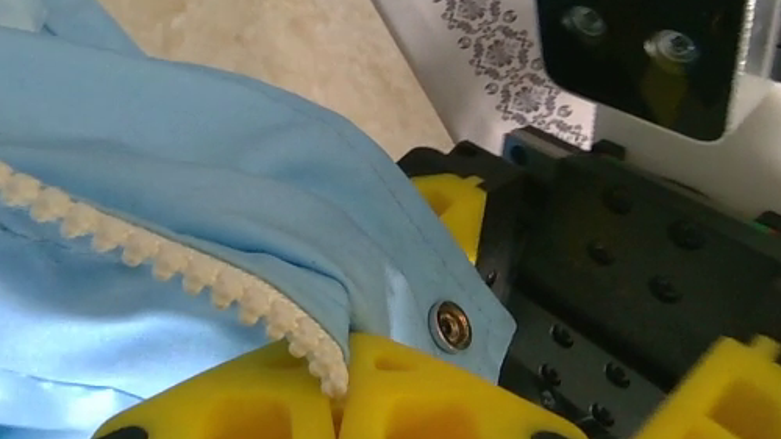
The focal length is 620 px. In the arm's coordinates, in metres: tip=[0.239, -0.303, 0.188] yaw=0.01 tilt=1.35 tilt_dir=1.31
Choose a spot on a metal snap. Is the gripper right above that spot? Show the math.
Metal snap: pixel (449, 325)
Spot straight below the gripper: below the picture
Offset right in the picture ~ 0.024 m
Offset up in the picture ~ 0.015 m
Picture right, in the arm's axes = (cos(yaw), sin(yaw)) = (cos(0.01), sin(0.01)) = (1.000, 0.010)
Picture up, in the arm's axes = (-sin(yaw), cos(yaw)) = (-0.010, 1.000)
Move = offset right * picture right + offset up * picture up = 0.024 * (1.000, 0.010) + 0.015 * (-0.010, 1.000) = (0.024, 0.015) m
Goal = tip + move = (0.239, -0.303) + (0.024, 0.015) = (0.263, -0.288) m
Distance to move = sqrt(0.024**2 + 0.015**2) = 0.028 m
Lined up (within 0.02 m)? 0.028 >= 0.02, so no
